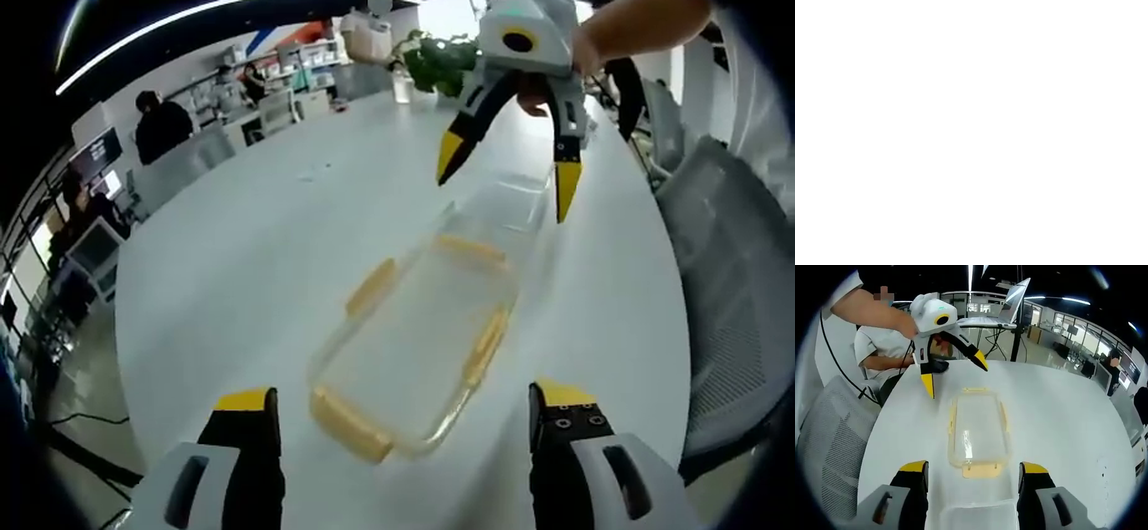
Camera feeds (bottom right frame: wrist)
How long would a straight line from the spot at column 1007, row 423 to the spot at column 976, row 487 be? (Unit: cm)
13.6 centimeters
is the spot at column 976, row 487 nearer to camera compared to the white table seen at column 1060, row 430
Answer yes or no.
yes
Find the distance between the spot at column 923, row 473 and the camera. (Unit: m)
0.081 meters
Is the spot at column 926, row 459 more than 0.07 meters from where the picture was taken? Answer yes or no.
yes
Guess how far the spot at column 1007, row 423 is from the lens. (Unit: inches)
9.0 inches
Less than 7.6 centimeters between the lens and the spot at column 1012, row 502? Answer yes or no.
no
